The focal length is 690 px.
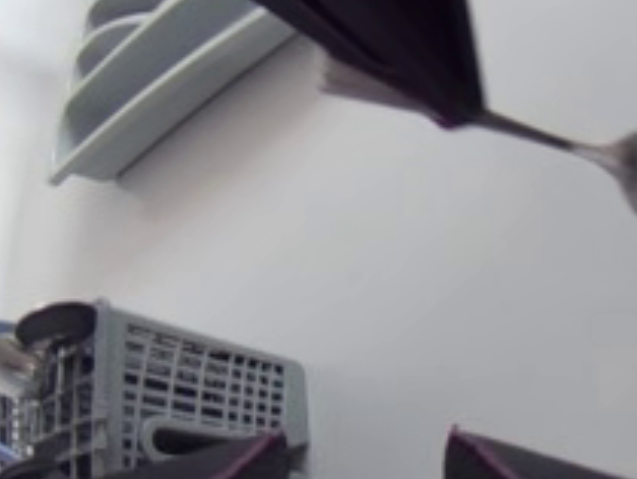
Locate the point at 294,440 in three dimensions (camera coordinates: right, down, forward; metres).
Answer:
(-0.013, 0.099, 0.329)

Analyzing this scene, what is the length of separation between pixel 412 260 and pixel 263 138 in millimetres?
167

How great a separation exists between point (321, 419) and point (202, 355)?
0.230ft

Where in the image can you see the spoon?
(574, 147)

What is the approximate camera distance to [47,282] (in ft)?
2.216

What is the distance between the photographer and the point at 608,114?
0.269 m

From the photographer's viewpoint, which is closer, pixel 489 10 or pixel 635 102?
pixel 635 102

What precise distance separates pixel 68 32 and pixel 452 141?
90.1 centimetres

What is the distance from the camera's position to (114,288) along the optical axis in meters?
0.551

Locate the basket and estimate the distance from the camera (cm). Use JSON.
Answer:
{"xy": [138, 404], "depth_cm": 27.6}

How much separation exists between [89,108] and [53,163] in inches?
2.59

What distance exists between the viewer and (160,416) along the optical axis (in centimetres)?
28.0

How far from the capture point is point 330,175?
1.273ft

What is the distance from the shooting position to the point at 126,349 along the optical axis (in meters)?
0.283

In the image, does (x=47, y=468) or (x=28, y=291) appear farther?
(x=28, y=291)

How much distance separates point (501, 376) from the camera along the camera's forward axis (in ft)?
0.886

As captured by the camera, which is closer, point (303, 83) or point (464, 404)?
point (464, 404)

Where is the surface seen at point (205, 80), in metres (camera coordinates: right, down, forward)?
(-0.082, -0.115, 0.488)

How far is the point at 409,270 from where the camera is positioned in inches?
12.74
